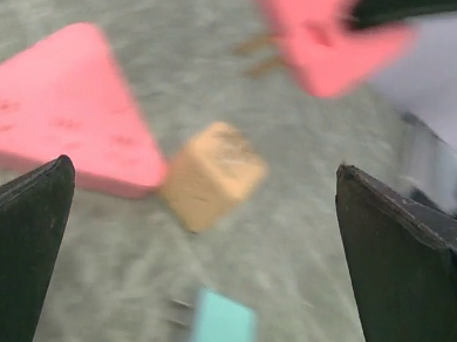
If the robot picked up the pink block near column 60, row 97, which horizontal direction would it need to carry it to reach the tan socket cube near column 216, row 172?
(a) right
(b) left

(a) right

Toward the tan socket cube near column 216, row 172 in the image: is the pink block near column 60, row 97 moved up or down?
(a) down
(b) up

(a) down

